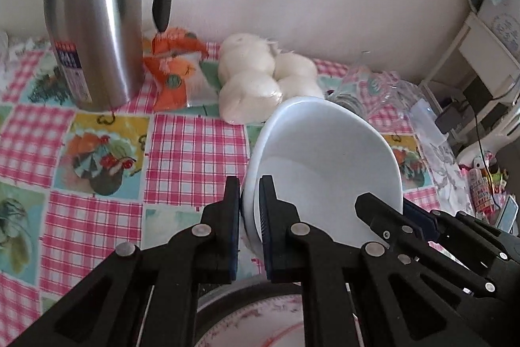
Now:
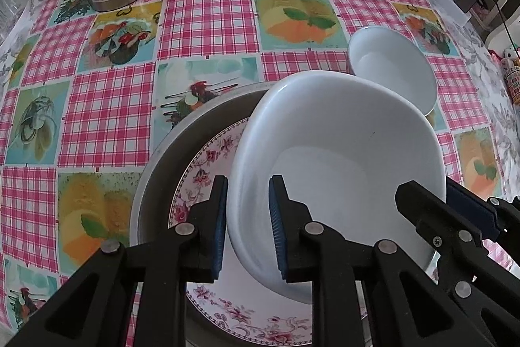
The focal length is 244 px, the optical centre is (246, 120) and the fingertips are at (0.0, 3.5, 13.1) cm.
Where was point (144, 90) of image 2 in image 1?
[131, 236]
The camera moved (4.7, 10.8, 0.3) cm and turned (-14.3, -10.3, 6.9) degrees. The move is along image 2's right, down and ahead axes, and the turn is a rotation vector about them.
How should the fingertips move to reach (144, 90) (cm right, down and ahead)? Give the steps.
Match in image 1: (131, 236)
Lens distortion: too large to triangulate
Depth ≈ 25.5 cm
Right of the camera ≈ -11.4 cm
Down from the camera ≈ -3.3 cm
Offset = (right, down, depth) - fingertips = (-11.4, -3.3, 25.5) - (0.0, 3.5, 13.1) = (-11.4, -6.8, 12.4) cm
Between the fingers? no
